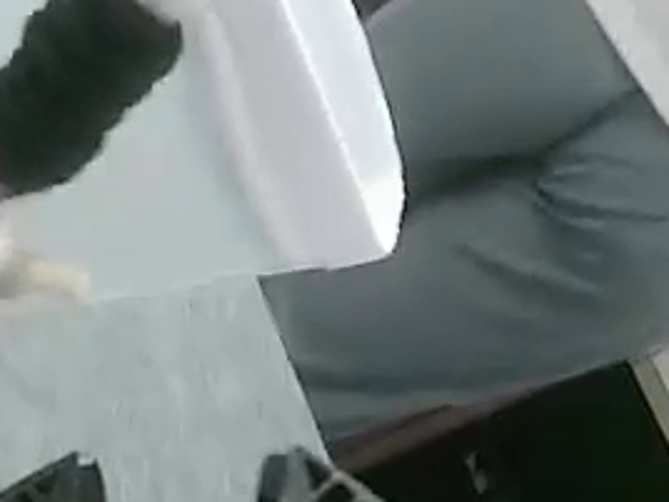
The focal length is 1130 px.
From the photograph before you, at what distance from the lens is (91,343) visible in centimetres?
43.7

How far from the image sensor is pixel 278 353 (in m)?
0.561

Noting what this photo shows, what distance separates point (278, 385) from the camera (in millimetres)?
544

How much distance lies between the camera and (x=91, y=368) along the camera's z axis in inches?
16.88

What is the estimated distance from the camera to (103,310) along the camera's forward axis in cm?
45.4

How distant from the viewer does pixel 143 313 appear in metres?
0.478

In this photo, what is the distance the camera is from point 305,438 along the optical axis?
0.542 m

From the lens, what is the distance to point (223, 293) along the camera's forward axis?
1.784 feet

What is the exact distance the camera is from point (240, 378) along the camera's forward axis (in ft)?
1.700
